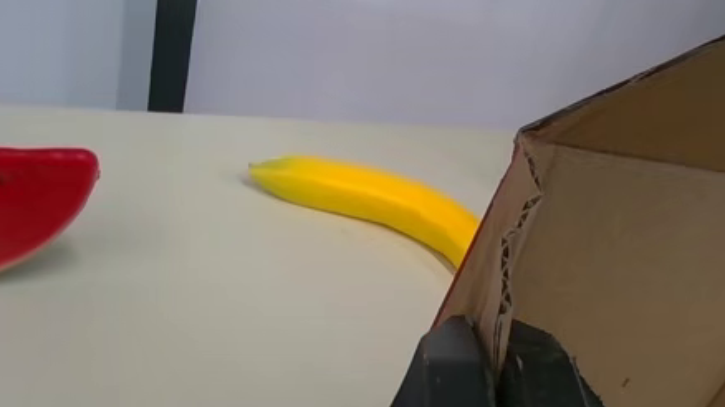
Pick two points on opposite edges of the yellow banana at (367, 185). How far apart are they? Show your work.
Real size ≈ 3.9 cm
Edges: (355, 218), (374, 168)
Apparent size = √((374 − 355)² + (218 − 168)²) = 53 px
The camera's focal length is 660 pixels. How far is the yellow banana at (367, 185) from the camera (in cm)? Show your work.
Distance from the camera = focal length × real size / apparent size = 660 × 3.9 / 53 = 48.6 cm
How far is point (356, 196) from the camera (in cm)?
45.8
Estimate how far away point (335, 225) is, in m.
0.456
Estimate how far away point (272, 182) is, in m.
0.453
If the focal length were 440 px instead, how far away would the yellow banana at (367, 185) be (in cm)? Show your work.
Distance from the camera = focal length × real size / apparent size = 440 × 3.9 / 53 = 32.4 cm
